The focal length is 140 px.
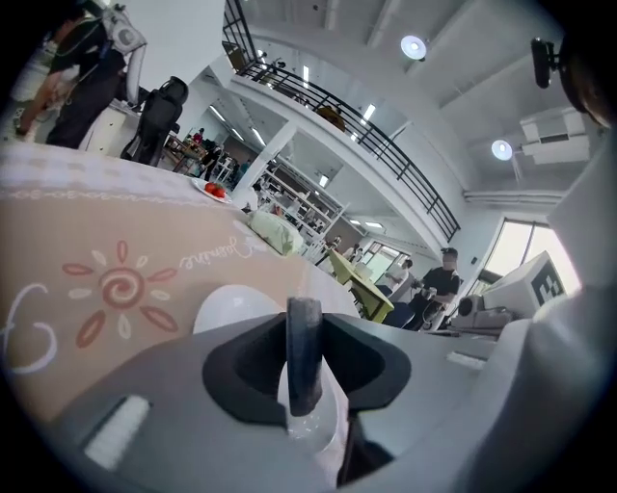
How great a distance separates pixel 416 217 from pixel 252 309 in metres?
3.938

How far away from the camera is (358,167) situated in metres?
2.762

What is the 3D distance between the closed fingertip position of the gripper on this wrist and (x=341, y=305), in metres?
0.278

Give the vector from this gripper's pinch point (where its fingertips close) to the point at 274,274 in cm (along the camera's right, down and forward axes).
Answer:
(-7.1, 0.7, 16.3)

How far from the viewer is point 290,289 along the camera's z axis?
0.875 feet

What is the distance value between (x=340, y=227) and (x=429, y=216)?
2.845 meters

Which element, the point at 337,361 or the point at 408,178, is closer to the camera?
the point at 337,361

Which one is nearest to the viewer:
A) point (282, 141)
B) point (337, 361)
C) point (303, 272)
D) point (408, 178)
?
point (337, 361)

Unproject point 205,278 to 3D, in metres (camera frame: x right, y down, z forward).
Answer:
(-0.120, 0.042, 0.150)

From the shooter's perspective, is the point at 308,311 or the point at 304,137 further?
the point at 304,137

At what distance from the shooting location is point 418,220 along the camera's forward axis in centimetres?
296.9

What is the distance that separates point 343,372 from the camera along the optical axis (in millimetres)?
70

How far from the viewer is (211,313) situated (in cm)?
10.8

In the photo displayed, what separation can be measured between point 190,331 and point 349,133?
13.339 ft

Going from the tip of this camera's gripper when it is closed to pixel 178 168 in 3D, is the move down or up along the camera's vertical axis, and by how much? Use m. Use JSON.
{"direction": "up", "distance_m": 0.703}

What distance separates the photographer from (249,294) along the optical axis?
16.3cm

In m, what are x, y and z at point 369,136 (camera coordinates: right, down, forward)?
(1.498, -2.584, 2.864)

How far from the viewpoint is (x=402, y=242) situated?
4398 mm

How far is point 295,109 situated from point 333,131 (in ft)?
3.117

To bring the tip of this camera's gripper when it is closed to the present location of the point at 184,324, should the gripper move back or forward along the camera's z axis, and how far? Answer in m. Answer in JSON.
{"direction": "back", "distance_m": 0.019}

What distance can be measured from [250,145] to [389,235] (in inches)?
226.87

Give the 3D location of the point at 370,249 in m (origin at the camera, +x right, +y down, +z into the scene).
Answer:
(2.329, 0.222, 5.083)

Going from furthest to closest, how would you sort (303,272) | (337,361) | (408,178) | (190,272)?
(408,178) → (303,272) → (190,272) → (337,361)

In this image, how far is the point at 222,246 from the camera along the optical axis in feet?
0.754

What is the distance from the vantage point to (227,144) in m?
4.239

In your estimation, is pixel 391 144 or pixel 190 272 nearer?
pixel 190 272

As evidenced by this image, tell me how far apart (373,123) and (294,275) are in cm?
438.7
